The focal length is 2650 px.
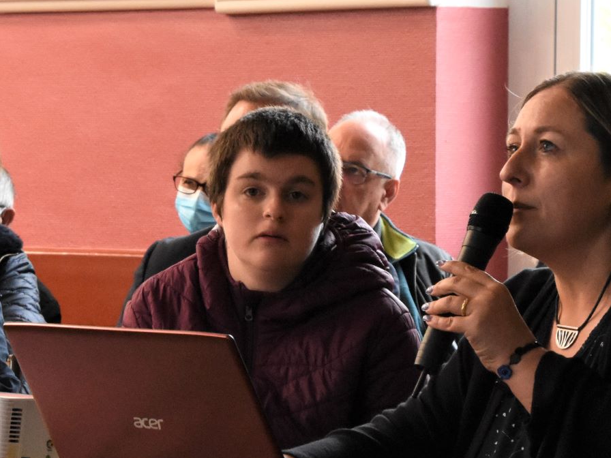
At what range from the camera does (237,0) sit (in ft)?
25.4

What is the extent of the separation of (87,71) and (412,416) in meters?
4.41

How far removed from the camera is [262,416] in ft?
8.84

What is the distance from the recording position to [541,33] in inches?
308

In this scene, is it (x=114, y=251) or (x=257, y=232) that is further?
(x=114, y=251)

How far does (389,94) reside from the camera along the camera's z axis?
24.5 feet

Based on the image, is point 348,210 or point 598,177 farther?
point 348,210

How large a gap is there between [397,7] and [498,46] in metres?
0.54

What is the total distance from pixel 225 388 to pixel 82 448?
1.23ft

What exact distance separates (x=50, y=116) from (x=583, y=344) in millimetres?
4806

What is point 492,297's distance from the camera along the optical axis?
11.5 ft

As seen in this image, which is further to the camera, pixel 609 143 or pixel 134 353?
pixel 609 143

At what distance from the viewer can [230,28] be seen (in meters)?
7.87

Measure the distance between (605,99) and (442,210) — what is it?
11.6 feet

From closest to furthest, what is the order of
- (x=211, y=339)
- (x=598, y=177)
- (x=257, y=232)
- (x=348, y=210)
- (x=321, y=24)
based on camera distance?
(x=211, y=339)
(x=598, y=177)
(x=257, y=232)
(x=348, y=210)
(x=321, y=24)

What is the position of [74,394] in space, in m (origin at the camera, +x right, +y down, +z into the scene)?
(-0.26, 0.18, 2.95)

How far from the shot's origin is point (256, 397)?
2666mm

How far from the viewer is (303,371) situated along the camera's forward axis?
14.9 feet

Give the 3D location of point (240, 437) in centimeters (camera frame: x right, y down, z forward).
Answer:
(-7, 21, 274)

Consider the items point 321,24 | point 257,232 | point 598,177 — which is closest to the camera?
point 598,177

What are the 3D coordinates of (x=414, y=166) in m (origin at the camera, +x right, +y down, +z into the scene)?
(0.30, -0.17, 7.41)

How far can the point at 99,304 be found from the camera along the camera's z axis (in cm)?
802

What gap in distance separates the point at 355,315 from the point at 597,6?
11.2ft
